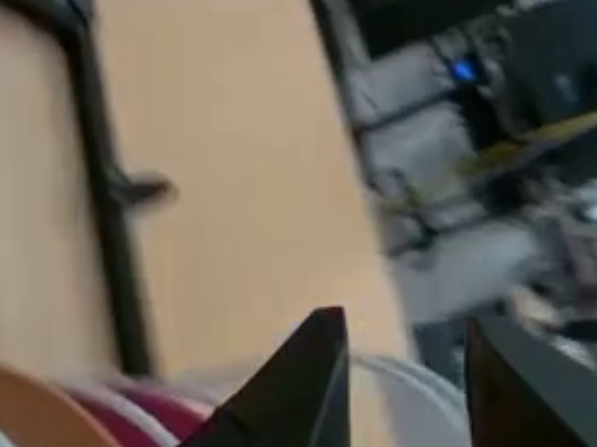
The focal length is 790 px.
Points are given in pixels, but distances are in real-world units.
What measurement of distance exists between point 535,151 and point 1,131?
2.277 m

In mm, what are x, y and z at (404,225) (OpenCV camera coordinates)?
(595, 13, 4309)

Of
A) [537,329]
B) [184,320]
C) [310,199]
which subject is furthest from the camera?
[537,329]

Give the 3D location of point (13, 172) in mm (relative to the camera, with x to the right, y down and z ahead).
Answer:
(-183, -33, 513)

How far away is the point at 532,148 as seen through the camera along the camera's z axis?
2.555 m

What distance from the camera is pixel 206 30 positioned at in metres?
0.930

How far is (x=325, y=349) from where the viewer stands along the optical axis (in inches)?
3.53

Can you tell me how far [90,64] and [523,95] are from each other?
7.544 ft

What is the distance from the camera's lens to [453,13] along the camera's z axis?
5.001m

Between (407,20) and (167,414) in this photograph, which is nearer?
(167,414)

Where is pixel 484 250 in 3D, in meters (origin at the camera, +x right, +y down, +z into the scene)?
(1.078, 0.153, 4.458)

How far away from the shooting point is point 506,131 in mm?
2612

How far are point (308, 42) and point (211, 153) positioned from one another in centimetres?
58.4

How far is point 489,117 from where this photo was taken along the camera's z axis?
8.980ft

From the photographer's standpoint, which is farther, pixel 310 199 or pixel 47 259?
pixel 310 199

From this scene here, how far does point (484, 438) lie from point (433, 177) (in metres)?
4.270

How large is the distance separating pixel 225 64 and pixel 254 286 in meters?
0.304

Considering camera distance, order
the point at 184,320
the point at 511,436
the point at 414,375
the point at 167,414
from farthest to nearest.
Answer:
1. the point at 184,320
2. the point at 414,375
3. the point at 167,414
4. the point at 511,436

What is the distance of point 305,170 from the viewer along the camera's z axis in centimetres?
106.2

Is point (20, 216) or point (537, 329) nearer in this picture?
point (20, 216)

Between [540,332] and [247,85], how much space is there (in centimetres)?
184.8

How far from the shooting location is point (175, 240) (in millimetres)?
672

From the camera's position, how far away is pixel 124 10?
0.749m
